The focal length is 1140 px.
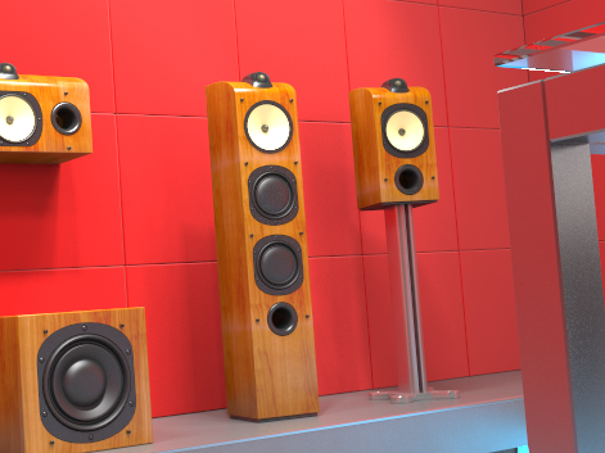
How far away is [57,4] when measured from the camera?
11.9ft

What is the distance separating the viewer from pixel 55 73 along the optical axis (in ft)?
11.8

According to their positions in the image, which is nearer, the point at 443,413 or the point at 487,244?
the point at 443,413

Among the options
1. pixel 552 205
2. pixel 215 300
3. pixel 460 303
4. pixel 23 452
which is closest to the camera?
pixel 552 205

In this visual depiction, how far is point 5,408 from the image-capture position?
2.87 meters

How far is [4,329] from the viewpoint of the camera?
113 inches

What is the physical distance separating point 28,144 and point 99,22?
0.62 m

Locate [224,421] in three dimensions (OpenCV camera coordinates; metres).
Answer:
(-0.24, 0.59, 3.44)

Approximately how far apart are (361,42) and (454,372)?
52.6 inches

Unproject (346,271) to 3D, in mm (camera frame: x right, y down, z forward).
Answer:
(160, 166, 4224)

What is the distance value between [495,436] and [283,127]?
3.74 feet

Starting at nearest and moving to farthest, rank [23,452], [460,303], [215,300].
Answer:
1. [23,452]
2. [215,300]
3. [460,303]

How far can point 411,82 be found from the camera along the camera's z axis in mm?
4514

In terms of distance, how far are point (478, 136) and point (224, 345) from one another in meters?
1.70

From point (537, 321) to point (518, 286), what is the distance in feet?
0.05

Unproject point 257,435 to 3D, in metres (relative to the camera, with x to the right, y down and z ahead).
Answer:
(-0.12, 0.55, 2.98)

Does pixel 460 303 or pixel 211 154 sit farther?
pixel 460 303

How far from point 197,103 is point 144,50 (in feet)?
0.85

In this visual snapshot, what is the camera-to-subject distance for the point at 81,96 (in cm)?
338

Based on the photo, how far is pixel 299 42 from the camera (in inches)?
165

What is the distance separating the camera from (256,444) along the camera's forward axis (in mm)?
2971

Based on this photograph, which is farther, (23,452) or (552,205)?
(23,452)

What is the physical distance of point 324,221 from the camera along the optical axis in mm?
4183
